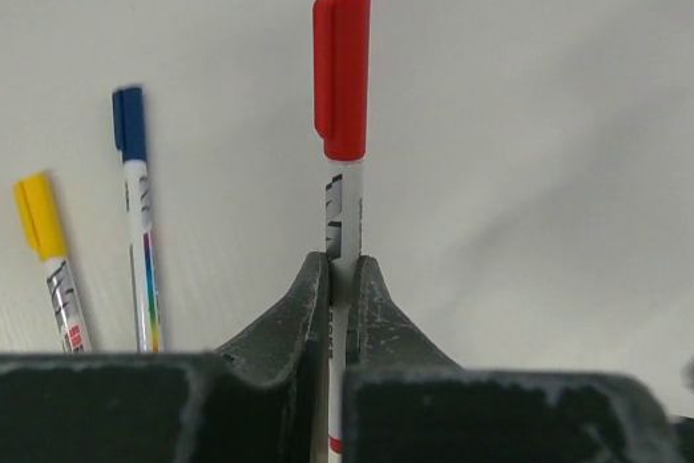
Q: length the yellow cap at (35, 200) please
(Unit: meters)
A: 0.038 m
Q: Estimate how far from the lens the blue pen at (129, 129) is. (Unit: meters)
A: 0.248 m
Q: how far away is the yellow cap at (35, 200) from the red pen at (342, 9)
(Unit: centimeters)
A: 18.6 cm
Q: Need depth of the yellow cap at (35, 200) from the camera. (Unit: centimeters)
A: 22.9 cm
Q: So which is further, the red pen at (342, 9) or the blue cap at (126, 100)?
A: the blue cap
